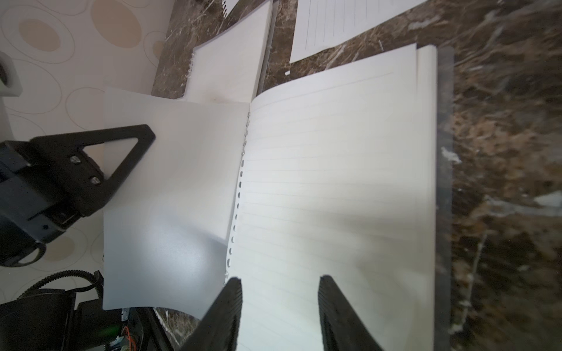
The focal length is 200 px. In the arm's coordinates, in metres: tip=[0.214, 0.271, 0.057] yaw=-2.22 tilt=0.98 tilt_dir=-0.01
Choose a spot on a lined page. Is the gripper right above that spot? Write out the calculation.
Lined page: at (334, 211)
Going straight down, the gripper lands at: (327, 273)
Gap right in the image: about 0.009 m
Gap up in the image: about 0.037 m
Image right, in the arm's axes = (cos(yaw), sin(yaw)) = (cos(-2.22), sin(-2.22)) = (-0.605, -0.797)
Image up, in the arm's axes = (-sin(yaw), cos(yaw)) = (0.797, -0.605)
Move = gap right * image right + gap up * image up = 0.009 * (-0.605, -0.797) + 0.037 * (0.797, -0.605) = (0.024, -0.030) m
Target = tip + move = (0.214, 0.271) + (0.024, -0.030) = (0.238, 0.241) m
Length of the move = sqrt(0.024^2 + (-0.030)^2) = 0.038 m
Lined up (within 0.02 m)? 0.038 >= 0.02, so no
